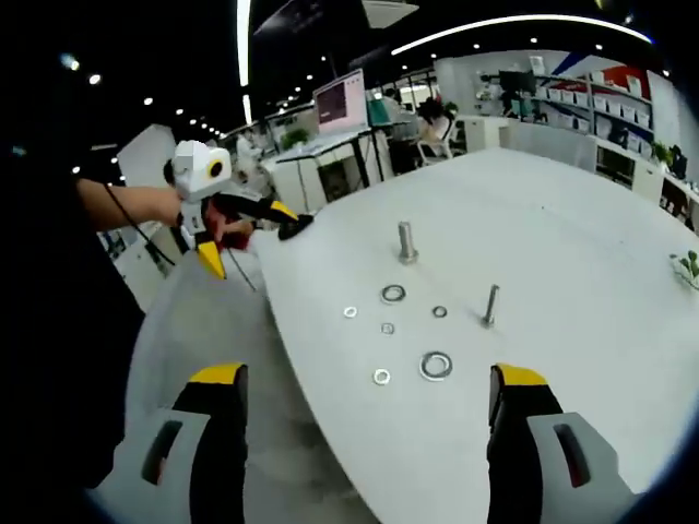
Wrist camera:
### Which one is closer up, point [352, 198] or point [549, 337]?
Point [549, 337].

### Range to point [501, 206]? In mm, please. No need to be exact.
421 mm.

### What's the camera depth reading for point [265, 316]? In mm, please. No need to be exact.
337 mm.

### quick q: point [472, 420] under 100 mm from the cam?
No.

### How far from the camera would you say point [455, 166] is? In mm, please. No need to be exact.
672 mm.

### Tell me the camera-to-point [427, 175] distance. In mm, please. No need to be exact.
643 mm.

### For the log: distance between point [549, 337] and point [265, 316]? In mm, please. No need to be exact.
393 mm.

